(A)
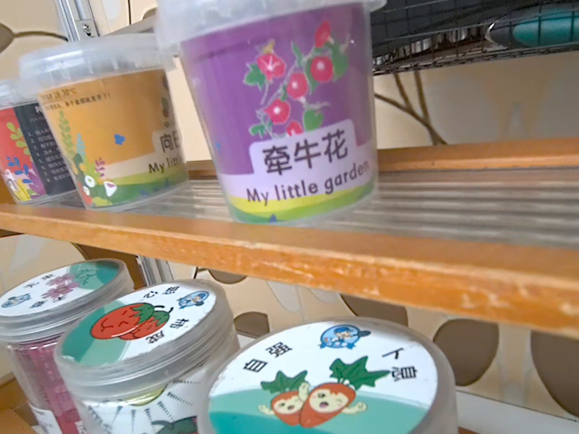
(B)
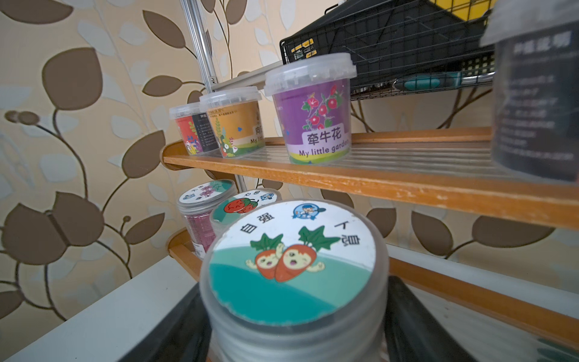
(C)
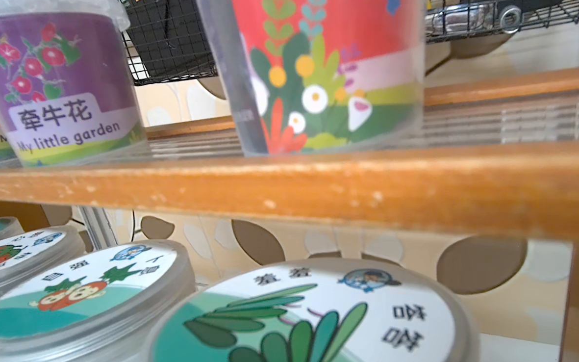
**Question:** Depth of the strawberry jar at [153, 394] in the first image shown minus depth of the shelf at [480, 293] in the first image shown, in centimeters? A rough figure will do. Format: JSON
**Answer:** {"value_cm": 11}

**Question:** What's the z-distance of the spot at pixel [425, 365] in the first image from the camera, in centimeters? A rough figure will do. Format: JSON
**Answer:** {"value_cm": 13}

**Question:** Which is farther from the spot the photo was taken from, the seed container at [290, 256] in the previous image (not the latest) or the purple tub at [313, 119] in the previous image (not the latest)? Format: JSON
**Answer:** {"value": "purple tub"}

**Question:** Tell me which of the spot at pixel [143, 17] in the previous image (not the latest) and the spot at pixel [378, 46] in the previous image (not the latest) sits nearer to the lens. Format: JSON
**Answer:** {"value": "spot at pixel [378, 46] in the previous image (not the latest)"}

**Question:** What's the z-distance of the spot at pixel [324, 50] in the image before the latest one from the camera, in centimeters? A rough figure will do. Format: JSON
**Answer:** {"value_cm": 26}

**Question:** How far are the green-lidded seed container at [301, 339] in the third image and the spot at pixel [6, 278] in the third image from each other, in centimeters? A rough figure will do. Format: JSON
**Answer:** {"value_cm": 20}

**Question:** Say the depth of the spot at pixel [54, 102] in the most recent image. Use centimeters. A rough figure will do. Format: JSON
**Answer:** {"value_cm": 14}

